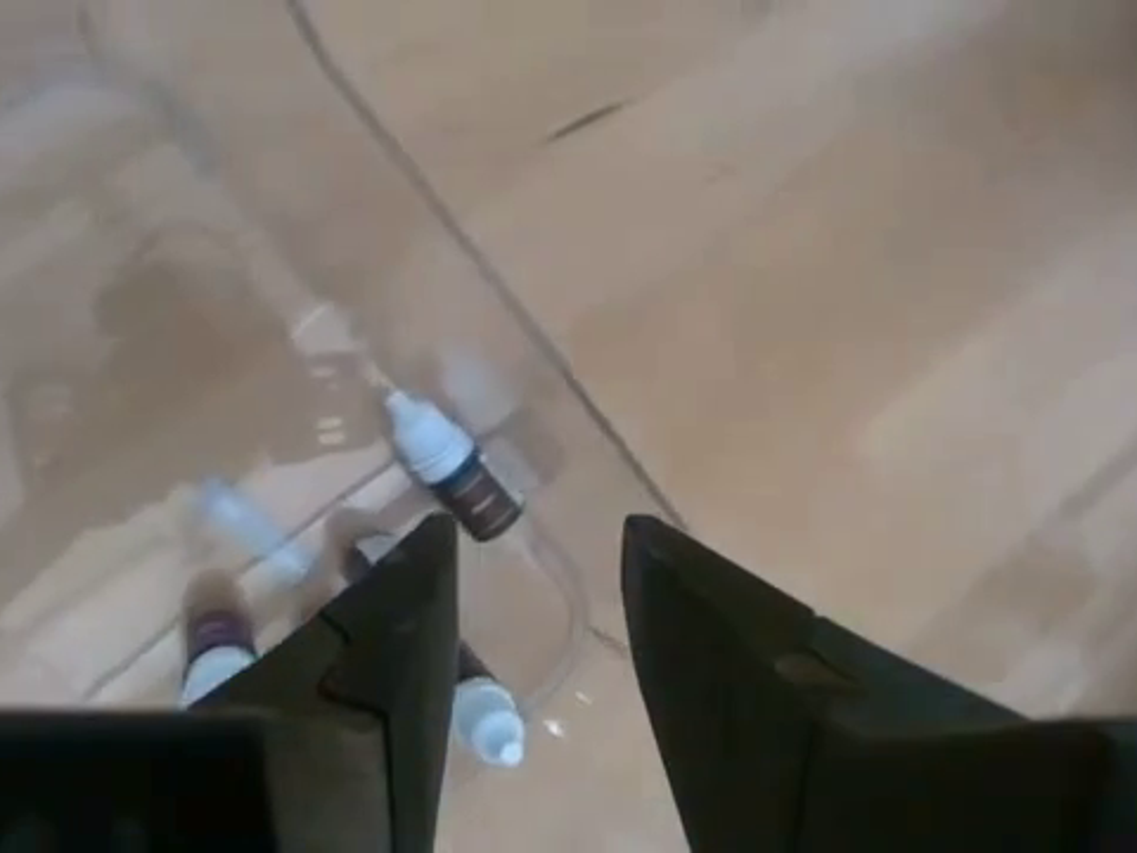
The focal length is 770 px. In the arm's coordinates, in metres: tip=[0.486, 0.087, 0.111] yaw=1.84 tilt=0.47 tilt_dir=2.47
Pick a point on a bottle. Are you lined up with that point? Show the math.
Bottle: pixel (439, 451)
Where the gripper would land: (340, 461)
Offset right in the image ≈ 0.023 m
Offset up in the image ≈ 0.004 m
Image right, in the arm's axes = (cos(yaw), sin(yaw)) = (cos(1.84), sin(1.84)) = (-0.266, 0.964)
Image up, in the arm's axes = (-sin(yaw), cos(yaw)) = (-0.964, -0.266)
Move = offset right × image right + offset up × image up = 0.023 × (-0.266, 0.964) + 0.004 × (-0.964, -0.266) = (-0.010, 0.021) m
Target = tip + move = (0.486, 0.087) + (-0.010, 0.021) = (0.476, 0.108) m
Length of the move = √((-0.010)² + 0.021²) = 0.023 m
Lined up (within 0.02 m)? 0.023 ≥ 0.02, so no
